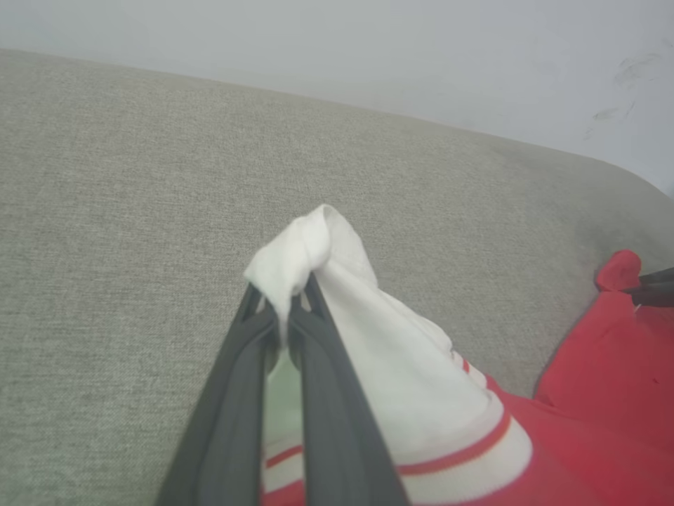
> Distance of the pale wall at column 342, row 70 from the lens? (in mm) Reply in plain English.
From the viewpoint of this photo, the pale wall at column 342, row 70 is 537 mm away.
> I need to know: is pixel column 202, row 302 nearer the camera than pixel column 427, row 284 is? Write 1 for yes and 0 for no.
1
> Estimate how far from the lens pixel column 668, row 133 is. (in mm) Reply in plain English.
Pixel column 668, row 133 has a depth from the camera of 793 mm.
> Which object, pixel column 529, row 195 or pixel column 670, row 126, has more distance to the camera? Reply in plain English.
Looking at pixel column 529, row 195 and pixel column 670, row 126, the one further back is pixel column 670, row 126.
> Please report the distance between the lens and pixel column 460, row 294. (in mm) Reply in plain English.
From the viewpoint of this photo, pixel column 460, row 294 is 227 mm away.
> What is the distance between the pale wall at column 342, row 70 and pixel column 668, row 133, measured point to point? (in mm) Reply in plain English.
The distance separating the pale wall at column 342, row 70 and pixel column 668, row 133 is roughly 769 mm.
> How far off is pixel column 552, row 357 from whoever took this picture? (in mm) Reply in plain English.
The image puts pixel column 552, row 357 at a depth of 220 mm.
